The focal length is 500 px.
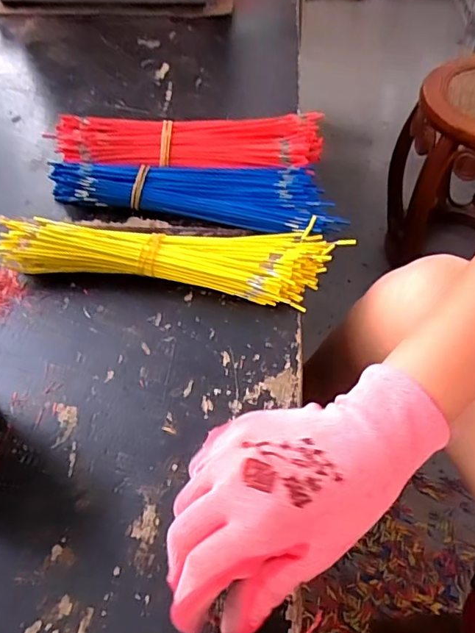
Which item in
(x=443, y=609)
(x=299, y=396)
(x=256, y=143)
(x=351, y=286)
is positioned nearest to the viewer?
(x=299, y=396)

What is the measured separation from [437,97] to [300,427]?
92.2 cm

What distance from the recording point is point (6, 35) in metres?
0.77

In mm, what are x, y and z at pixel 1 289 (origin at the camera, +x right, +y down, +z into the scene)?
(-192, -18, 439)

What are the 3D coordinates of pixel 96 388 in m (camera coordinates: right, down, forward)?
(-0.101, 0.055, 0.370)

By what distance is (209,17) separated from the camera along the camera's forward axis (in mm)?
762

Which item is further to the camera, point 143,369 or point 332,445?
point 143,369

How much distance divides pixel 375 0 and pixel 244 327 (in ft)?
7.61

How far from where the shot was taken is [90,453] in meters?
0.34

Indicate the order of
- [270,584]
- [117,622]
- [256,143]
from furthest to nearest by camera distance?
[256,143] > [117,622] > [270,584]

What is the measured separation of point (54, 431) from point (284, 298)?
0.20 m

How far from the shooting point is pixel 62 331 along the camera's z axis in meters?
0.41

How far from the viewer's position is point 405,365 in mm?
272

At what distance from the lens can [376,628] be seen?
70.4cm

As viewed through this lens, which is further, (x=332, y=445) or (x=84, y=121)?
(x=84, y=121)

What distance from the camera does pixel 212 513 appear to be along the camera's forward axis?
0.693 feet

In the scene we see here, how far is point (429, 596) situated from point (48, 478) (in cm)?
68.3

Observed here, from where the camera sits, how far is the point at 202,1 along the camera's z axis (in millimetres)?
770

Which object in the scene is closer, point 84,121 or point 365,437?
point 365,437

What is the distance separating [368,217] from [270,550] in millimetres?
1240

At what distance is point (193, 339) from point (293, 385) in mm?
89

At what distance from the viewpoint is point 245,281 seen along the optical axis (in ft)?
1.33

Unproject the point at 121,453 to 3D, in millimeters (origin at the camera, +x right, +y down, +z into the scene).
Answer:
(-77, 94, 334)
